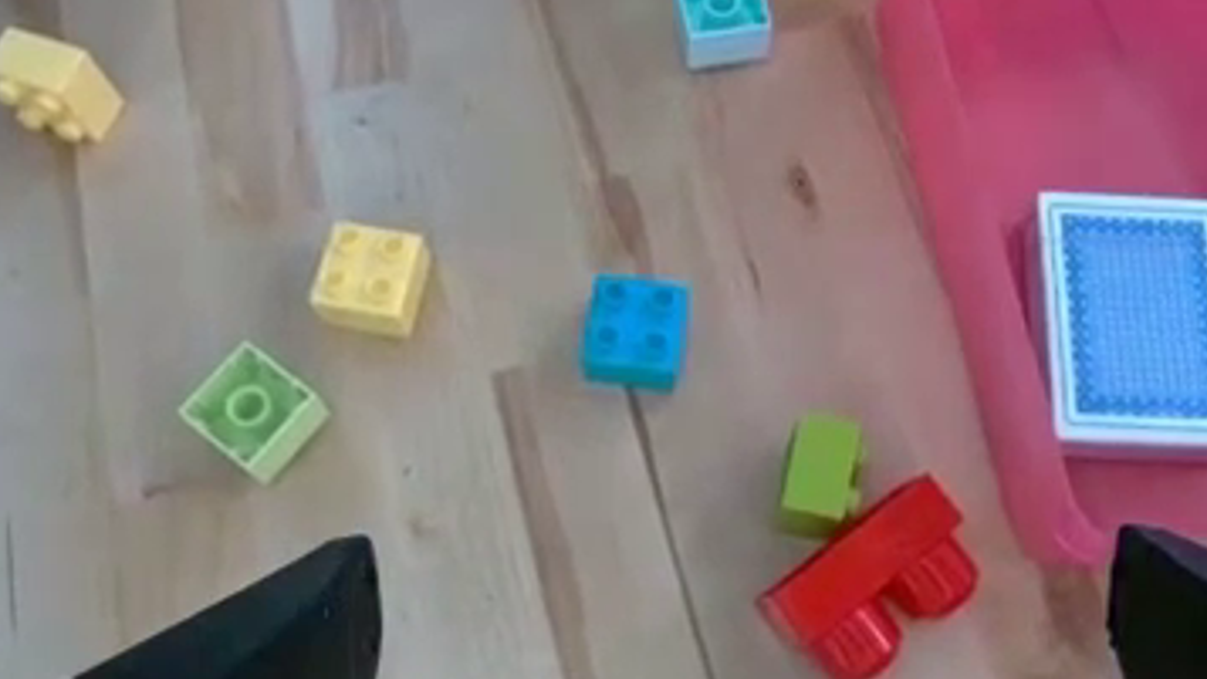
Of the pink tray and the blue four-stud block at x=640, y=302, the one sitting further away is the pink tray.
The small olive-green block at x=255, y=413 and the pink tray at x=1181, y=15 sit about 15in from each other.
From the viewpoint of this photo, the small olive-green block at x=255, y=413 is 14in away.
